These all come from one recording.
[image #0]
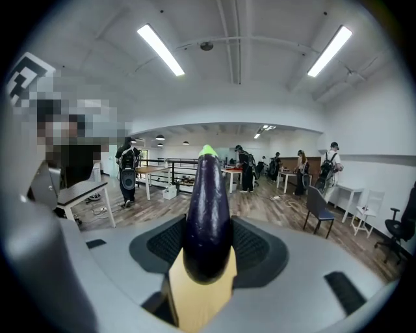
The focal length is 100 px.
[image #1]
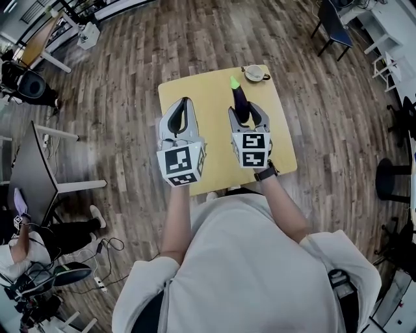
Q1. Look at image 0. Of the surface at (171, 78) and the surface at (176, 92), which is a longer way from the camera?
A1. The surface at (176, 92)

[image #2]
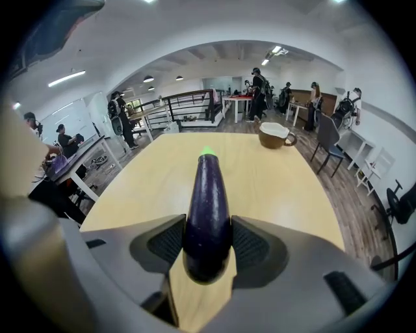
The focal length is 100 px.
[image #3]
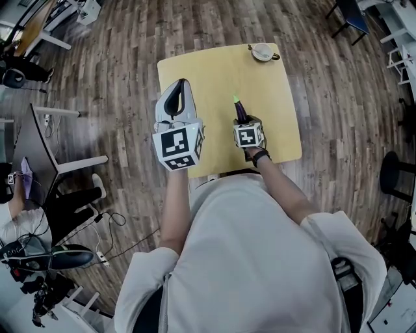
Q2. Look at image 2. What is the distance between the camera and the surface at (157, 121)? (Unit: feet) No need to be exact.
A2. 11 feet

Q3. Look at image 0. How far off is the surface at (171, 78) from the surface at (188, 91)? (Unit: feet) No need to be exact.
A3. 2 feet

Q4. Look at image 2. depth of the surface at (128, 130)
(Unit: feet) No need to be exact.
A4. 7 feet

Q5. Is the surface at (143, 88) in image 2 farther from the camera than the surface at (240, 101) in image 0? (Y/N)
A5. Y

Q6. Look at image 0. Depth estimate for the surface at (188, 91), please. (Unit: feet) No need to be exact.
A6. 9 feet

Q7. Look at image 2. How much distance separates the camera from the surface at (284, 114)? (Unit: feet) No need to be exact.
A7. 14 feet

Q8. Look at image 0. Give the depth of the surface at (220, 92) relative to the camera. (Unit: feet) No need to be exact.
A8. 9 feet

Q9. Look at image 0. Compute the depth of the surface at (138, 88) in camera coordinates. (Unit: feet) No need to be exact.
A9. 9 feet

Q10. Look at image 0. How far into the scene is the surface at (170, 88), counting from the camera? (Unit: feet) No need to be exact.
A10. 10 feet

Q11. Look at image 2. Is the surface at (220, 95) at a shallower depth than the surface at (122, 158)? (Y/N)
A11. N

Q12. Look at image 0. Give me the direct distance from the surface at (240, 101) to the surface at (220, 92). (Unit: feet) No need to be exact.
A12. 2 feet

